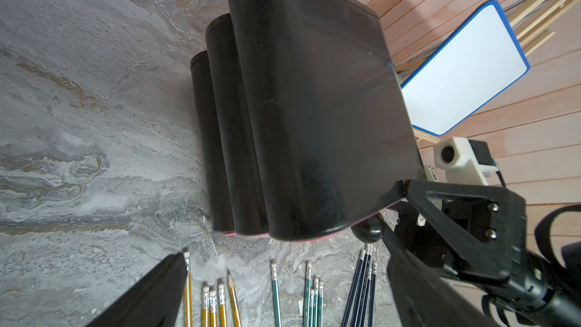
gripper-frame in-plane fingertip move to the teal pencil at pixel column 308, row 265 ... right: 3 centimetres / down: 22 centimetres
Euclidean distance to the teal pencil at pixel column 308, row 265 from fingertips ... 27 centimetres
